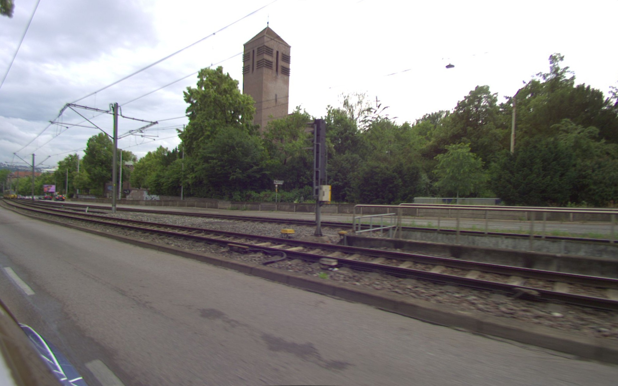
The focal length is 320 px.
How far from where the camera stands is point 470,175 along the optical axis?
3054 cm

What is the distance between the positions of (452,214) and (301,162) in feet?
70.7

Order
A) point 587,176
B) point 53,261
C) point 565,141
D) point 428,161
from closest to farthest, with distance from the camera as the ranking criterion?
point 53,261 → point 587,176 → point 565,141 → point 428,161

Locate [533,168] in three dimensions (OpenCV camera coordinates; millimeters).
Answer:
(15771, -1573, 22125)

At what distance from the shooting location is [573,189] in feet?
74.4

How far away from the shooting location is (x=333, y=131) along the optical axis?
1764 inches

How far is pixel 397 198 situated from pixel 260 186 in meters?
16.4

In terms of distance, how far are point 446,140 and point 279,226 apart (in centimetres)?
3893

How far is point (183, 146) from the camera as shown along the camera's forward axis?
42735 mm

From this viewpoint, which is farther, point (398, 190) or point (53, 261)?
point (398, 190)

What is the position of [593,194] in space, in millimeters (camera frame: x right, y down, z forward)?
(19421, 193, 21538)

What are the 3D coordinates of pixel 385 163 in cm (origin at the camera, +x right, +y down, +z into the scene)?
(685, -231, 2721)

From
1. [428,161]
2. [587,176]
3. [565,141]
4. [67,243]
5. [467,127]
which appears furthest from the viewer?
[428,161]

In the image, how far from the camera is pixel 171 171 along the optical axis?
147 feet

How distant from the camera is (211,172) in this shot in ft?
113

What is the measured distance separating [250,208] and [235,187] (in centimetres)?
553

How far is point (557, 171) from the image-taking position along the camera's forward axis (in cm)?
2134

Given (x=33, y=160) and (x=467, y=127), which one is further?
(x=33, y=160)

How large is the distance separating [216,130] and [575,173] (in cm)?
3345

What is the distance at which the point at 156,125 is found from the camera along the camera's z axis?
83.8ft

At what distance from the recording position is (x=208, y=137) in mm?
38802

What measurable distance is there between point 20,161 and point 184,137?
94.5 ft

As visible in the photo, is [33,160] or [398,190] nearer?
[398,190]
